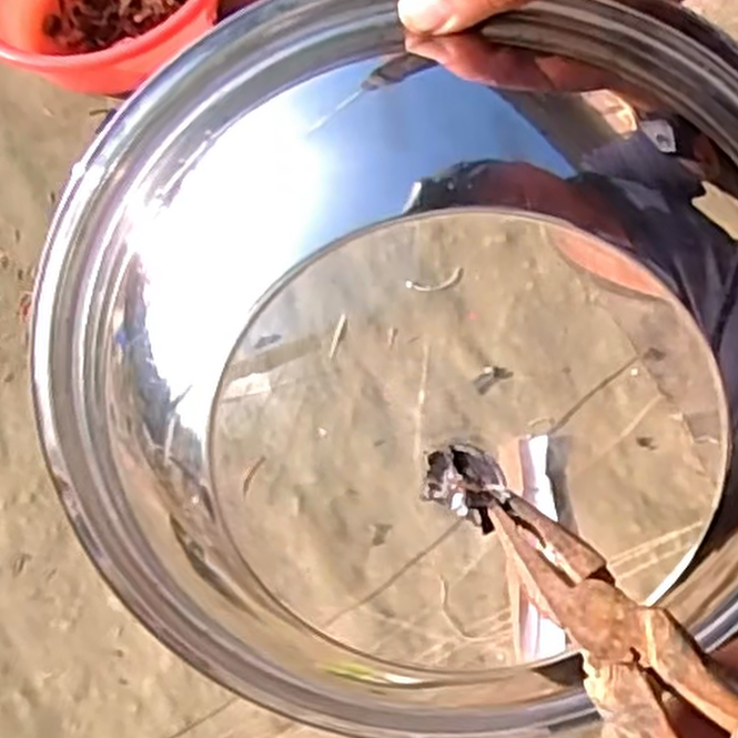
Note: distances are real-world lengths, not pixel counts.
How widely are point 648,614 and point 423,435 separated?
483 millimetres

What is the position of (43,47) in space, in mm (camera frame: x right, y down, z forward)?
(-329, -326, 893)

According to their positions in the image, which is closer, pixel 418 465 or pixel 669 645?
pixel 669 645

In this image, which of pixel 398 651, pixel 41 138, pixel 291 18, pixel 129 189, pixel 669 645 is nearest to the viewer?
pixel 669 645

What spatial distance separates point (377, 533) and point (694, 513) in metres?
0.245

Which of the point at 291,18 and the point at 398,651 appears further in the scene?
the point at 398,651

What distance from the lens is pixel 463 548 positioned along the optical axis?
2.220ft

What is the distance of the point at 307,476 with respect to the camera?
723 millimetres

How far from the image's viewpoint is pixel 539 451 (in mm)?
700

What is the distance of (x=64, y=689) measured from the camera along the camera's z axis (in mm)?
687

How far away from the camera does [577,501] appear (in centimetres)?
67.8

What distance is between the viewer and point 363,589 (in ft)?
2.233

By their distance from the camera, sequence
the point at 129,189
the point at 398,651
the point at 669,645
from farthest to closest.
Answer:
the point at 398,651, the point at 129,189, the point at 669,645

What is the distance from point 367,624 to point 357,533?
0.069 meters

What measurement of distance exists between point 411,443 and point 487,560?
0.370 ft

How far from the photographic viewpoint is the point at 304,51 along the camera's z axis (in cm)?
26.6

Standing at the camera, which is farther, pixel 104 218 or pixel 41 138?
pixel 41 138

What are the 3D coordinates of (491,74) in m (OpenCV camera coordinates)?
(0.037, -0.088, 0.257)

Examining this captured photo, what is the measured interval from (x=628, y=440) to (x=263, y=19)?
519mm

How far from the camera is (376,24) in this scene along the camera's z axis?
0.260 m

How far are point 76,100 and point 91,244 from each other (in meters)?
0.656

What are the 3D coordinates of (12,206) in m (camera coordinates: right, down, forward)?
(-0.335, -0.154, 0.844)

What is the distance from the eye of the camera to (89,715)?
0.678 meters
